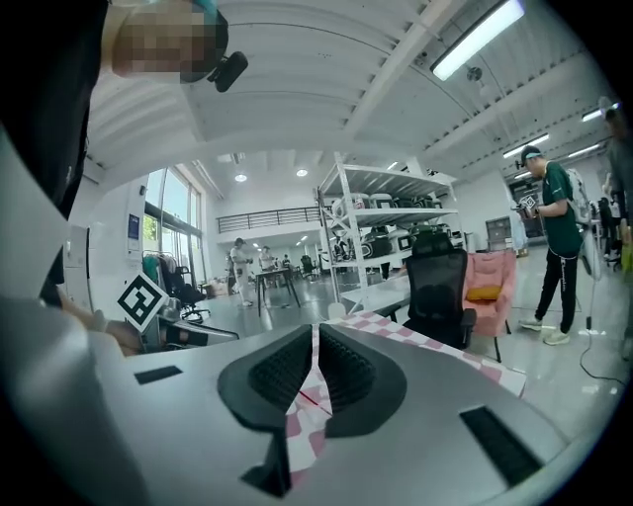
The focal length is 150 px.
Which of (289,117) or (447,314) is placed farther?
(289,117)

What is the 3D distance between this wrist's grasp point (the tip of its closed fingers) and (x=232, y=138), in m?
2.221

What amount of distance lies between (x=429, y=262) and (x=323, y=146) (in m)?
1.963

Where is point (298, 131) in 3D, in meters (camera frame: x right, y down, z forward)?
(-0.239, -1.612, 1.687)

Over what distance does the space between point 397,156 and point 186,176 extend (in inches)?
260.51

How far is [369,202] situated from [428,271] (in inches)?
33.10

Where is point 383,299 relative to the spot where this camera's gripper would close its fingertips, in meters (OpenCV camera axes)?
(0.593, 0.369, 1.097)

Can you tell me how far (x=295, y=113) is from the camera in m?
1.434

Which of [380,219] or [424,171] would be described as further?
[424,171]

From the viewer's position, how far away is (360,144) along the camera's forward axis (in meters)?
1.973

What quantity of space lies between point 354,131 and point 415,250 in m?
1.755

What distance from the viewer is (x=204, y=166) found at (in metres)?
4.278

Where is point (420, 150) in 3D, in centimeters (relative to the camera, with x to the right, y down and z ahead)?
(212.2, -204.7, 231.2)

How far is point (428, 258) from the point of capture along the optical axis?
106.3 cm

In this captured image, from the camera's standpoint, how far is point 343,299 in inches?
61.66

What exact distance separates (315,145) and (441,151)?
2.436 meters

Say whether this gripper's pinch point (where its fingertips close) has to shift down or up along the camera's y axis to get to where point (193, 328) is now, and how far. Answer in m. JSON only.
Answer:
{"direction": "down", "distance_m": 0.057}

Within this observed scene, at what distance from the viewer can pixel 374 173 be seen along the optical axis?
131.5 centimetres

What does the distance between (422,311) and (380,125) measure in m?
2.472

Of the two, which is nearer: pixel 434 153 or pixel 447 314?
pixel 447 314

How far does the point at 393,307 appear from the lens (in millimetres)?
1080

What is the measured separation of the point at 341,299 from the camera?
5.336 feet

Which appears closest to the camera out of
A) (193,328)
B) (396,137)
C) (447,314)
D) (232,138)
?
(193,328)

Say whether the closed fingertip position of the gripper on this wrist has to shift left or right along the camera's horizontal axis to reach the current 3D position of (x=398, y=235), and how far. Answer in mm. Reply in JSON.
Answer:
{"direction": "right", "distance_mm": 901}

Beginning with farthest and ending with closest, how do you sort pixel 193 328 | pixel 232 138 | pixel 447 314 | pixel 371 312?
pixel 232 138, pixel 447 314, pixel 371 312, pixel 193 328

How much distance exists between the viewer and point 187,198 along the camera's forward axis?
437.1cm

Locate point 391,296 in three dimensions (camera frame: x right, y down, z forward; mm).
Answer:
(673, 407, 1225)
